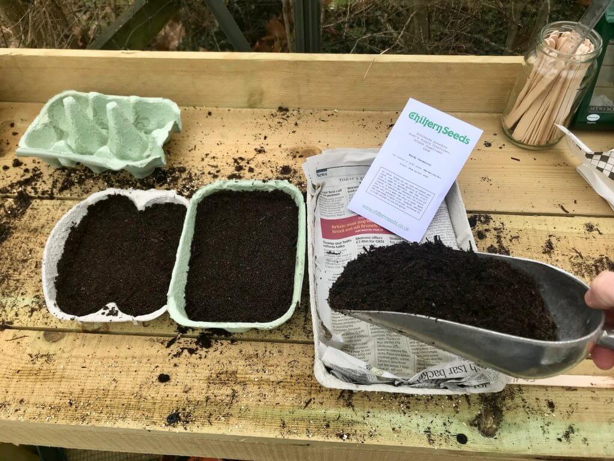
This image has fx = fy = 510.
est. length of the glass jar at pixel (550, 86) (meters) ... 0.128
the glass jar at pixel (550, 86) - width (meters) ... 0.063
